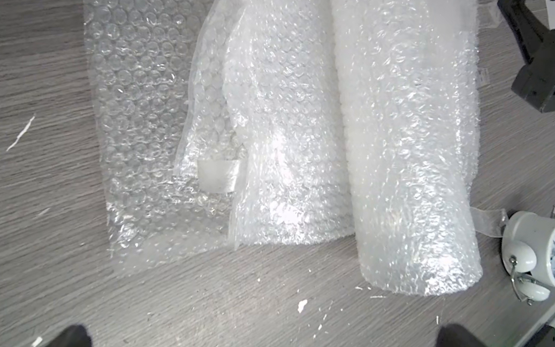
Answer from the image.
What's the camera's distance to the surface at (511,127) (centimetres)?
about 49.1 centimetres
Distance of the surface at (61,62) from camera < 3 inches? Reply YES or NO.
NO
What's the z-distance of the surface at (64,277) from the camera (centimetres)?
about 22.0 centimetres
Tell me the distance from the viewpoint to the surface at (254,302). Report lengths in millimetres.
about 293 millimetres
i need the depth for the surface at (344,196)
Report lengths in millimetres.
about 323 millimetres
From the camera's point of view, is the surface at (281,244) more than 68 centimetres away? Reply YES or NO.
NO
